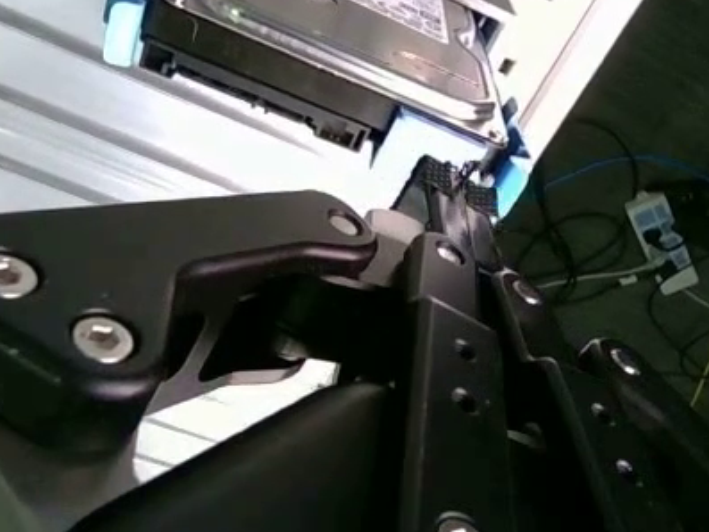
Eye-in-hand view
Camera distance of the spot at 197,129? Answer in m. Around 0.36 m.
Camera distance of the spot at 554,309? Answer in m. Around 1.42 m.
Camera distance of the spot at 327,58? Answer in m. Around 0.18 m.
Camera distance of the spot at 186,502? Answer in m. Around 0.06 m.
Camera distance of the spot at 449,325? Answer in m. Around 0.10 m.
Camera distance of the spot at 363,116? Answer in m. Around 0.19 m.
